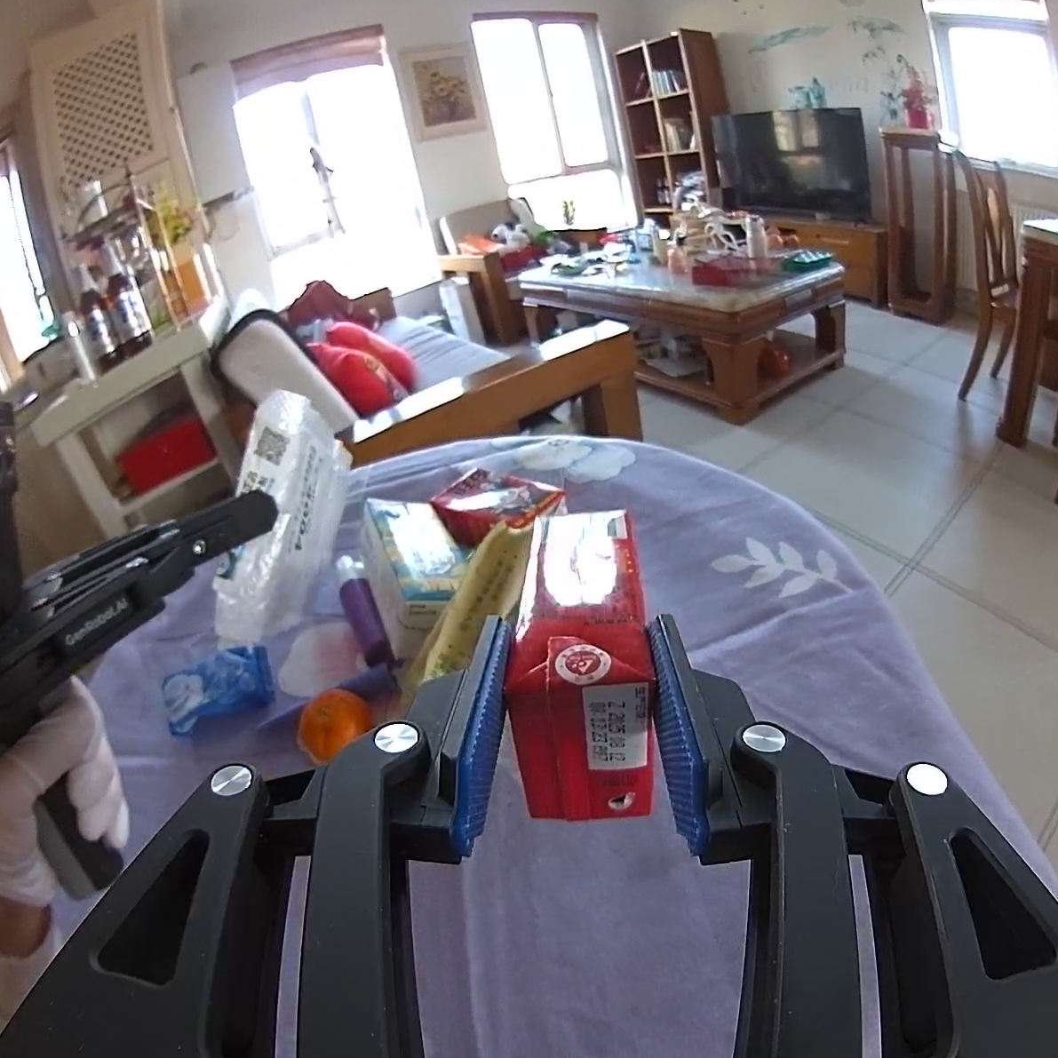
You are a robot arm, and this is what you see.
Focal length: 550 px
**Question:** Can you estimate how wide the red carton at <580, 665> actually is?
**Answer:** Approximately 2.9 cm.

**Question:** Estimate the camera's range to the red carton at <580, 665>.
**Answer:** Approximately 10.9 cm.

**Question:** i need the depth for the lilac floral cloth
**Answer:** Approximately 15.7 cm.

